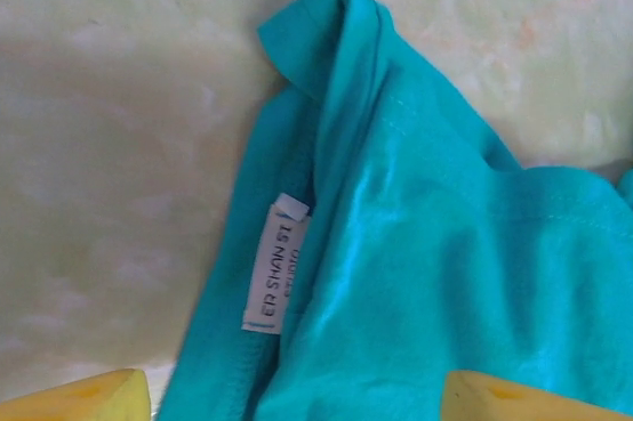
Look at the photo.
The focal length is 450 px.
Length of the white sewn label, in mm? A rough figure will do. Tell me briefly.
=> About 42 millimeters.
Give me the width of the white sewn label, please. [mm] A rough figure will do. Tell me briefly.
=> Probably around 13 millimeters.
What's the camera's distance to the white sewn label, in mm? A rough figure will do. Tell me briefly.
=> Looks like 140 millimeters.
